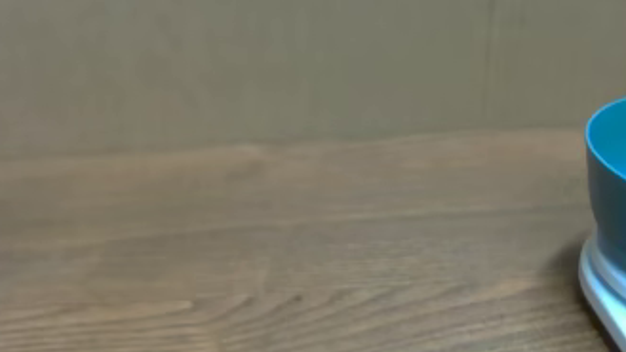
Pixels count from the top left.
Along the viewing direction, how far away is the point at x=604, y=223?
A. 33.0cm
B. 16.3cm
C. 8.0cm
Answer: A
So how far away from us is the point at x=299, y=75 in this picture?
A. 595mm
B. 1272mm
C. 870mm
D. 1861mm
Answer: A
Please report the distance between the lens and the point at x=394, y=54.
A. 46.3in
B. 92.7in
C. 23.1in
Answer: C
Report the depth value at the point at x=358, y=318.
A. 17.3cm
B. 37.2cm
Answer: B
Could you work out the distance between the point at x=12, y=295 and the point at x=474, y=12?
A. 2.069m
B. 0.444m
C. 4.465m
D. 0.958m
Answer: B
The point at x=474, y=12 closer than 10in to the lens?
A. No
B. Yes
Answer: A
